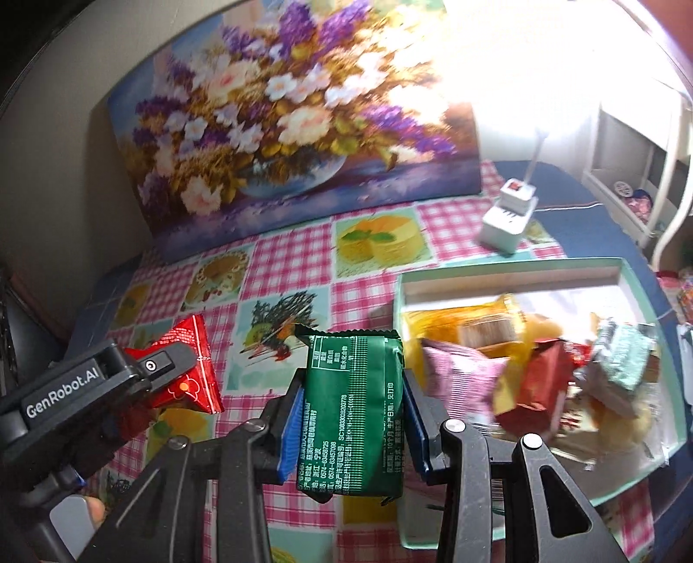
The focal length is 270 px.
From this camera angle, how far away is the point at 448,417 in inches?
3.21

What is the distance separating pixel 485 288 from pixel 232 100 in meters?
0.412

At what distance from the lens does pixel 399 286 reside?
23.9 cm

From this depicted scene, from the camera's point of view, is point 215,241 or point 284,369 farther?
point 215,241

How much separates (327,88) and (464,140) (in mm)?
202

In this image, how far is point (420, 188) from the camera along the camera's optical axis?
35.1 centimetres

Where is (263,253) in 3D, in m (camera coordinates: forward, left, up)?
(0.369, 0.127, 0.076)

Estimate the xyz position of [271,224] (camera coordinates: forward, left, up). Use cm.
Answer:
(39.4, 12.6, 12.7)

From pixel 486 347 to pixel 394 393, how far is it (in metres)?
0.103

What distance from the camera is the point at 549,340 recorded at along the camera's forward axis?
147 mm

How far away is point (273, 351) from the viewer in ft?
0.863

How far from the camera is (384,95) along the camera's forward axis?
0.270 metres

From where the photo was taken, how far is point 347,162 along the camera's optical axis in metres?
0.334

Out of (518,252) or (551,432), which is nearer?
(551,432)

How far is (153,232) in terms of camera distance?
0.395 m

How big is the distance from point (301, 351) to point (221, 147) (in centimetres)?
32.2

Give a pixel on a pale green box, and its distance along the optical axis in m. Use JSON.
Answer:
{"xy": [511, 271], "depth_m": 0.229}

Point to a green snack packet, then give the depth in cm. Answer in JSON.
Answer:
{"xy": [353, 412], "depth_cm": 9.3}

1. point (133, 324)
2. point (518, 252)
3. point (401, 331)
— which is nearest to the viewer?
point (401, 331)

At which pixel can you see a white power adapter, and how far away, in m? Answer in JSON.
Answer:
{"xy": [509, 219], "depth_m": 0.259}

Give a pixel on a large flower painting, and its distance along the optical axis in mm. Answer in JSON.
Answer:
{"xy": [295, 117], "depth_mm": 292}
